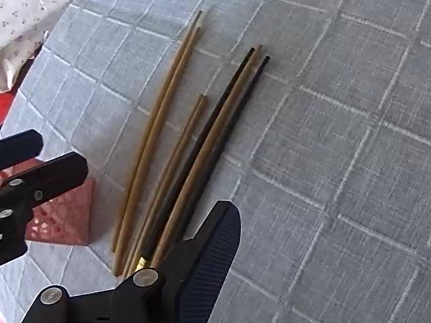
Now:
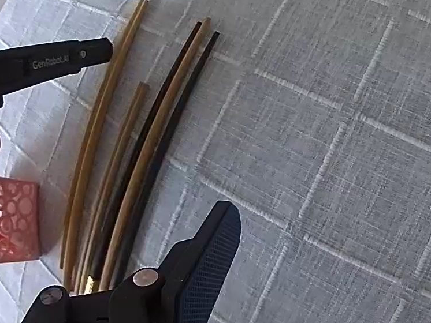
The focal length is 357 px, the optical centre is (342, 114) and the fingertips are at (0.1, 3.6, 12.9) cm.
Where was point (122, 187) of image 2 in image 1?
[180, 180]
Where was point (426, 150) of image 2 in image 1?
out of view
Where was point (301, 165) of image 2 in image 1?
[337, 159]
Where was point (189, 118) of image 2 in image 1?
[244, 124]
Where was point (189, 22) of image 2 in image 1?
[243, 47]
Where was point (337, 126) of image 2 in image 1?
[365, 129]
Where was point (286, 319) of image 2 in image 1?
[320, 287]
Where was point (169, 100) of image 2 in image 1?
[226, 109]
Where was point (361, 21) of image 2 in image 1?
[384, 49]
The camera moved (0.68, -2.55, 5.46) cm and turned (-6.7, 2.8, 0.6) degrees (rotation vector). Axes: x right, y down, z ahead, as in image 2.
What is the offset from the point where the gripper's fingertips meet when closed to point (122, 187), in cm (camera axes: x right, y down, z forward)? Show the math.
Same point in image 1: (180, 180)
Lens distortion: too large to triangulate
Depth ≈ 20.2 cm
Right of the camera ≈ -14.7 cm
Down from the camera ≈ 4.9 cm
From the fingertips = (right, down, depth) - fingertips = (-14.7, 4.9, 20.2) - (0.1, 3.6, 12.9) = (-14.8, 1.3, 7.3) cm
Between the fingers? no
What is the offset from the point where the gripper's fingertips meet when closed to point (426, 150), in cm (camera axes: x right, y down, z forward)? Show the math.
Same point in image 1: out of view, so can't triangulate
Depth ≈ 18.9 cm
Right of the camera = (x - centre x) × depth / focal length = (426 - 342) × 18.9 / 357 = 4.4 cm
Down from the camera = (y - centre y) × depth / focal length = (150 - 114) × 18.9 / 357 = 1.9 cm
From the fingertips = (right, down, depth) - fingertips = (4.4, 1.9, 18.9) - (0.1, 3.6, 12.9) = (4.3, -1.7, 6.0) cm
Between the fingers? no
